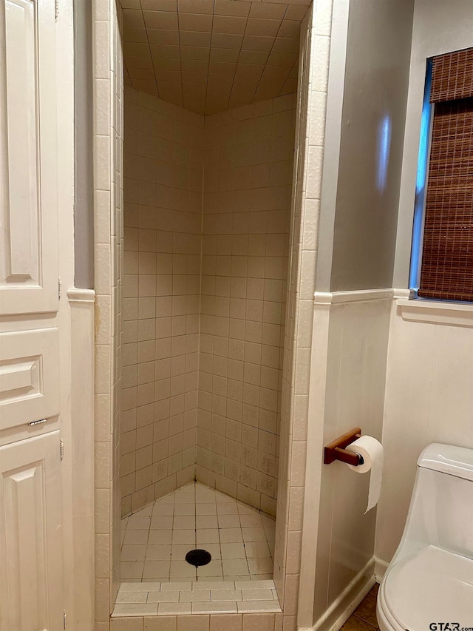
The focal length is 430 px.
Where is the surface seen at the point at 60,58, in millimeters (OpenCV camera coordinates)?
(-510, -744, 1239)

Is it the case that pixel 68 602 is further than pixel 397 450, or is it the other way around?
pixel 397 450

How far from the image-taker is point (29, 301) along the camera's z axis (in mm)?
1234

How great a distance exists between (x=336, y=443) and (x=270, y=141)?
1523 millimetres

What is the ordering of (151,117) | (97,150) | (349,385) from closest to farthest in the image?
1. (97,150)
2. (349,385)
3. (151,117)

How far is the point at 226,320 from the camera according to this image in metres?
2.46

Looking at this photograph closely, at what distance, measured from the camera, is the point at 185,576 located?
6.01 feet

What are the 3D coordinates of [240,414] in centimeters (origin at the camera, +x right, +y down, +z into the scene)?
(2, 56, 244)

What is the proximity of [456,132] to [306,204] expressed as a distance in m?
0.77

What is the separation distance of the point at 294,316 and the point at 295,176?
0.50 metres

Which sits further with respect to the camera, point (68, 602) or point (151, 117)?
point (151, 117)

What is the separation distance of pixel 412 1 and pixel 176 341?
74.9 inches

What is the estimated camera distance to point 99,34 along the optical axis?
126 centimetres

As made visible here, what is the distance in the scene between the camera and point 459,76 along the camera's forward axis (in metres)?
1.62

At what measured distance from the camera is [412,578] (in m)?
1.35

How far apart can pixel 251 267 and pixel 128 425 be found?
3.48 ft

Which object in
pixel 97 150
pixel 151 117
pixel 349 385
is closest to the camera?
pixel 97 150

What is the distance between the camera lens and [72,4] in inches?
49.5

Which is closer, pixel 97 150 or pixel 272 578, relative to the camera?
pixel 97 150

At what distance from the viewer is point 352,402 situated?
5.45ft

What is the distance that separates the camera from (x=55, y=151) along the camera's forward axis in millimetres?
1254

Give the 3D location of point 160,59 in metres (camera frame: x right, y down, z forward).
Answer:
(-0.31, -1.02, 1.71)

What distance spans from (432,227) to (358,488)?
3.66 feet
